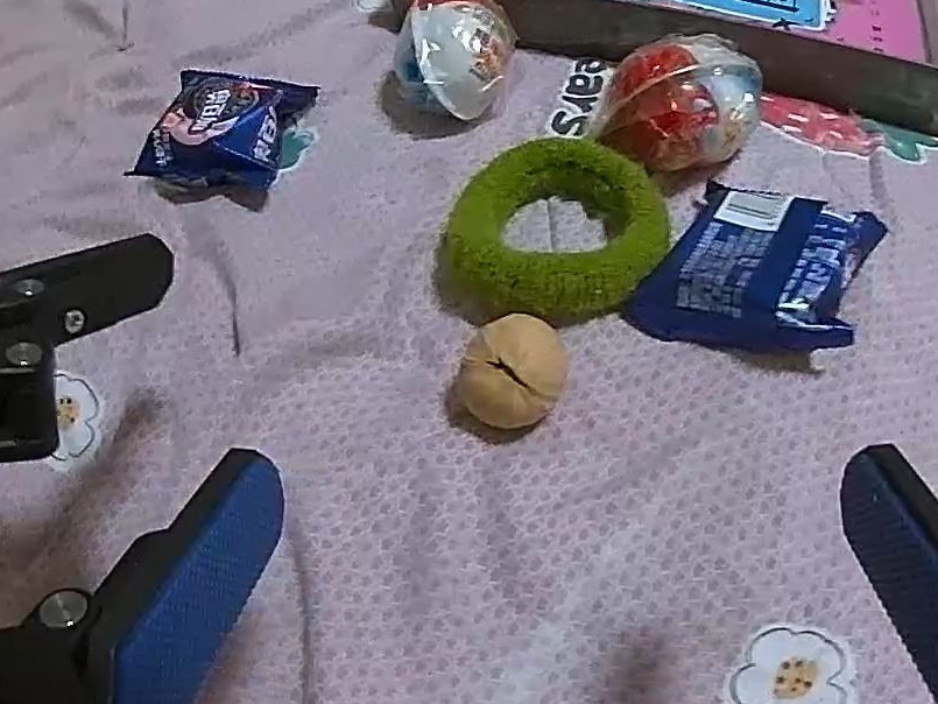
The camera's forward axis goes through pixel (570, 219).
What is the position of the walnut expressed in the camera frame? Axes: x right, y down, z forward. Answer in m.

(-0.016, 0.032, 0.190)

